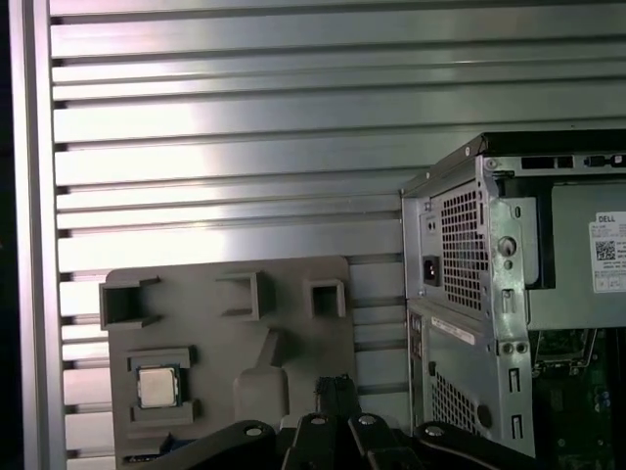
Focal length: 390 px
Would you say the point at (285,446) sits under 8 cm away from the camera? no
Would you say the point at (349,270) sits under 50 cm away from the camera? yes
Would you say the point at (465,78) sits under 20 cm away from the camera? no
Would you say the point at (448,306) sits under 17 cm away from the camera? no
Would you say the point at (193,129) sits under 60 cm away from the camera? yes
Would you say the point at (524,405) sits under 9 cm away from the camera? no
